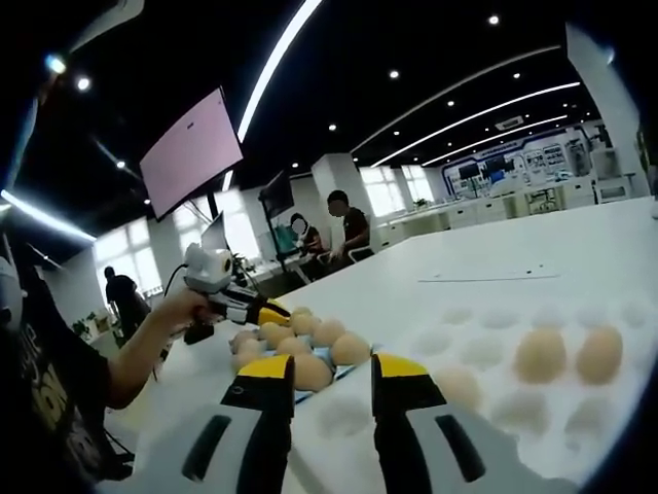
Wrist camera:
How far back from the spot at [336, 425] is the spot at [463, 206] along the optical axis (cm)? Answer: around 214.5 cm
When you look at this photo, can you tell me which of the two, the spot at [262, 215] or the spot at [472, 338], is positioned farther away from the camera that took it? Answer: the spot at [262, 215]
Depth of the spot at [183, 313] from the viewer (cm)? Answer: around 28.9 cm
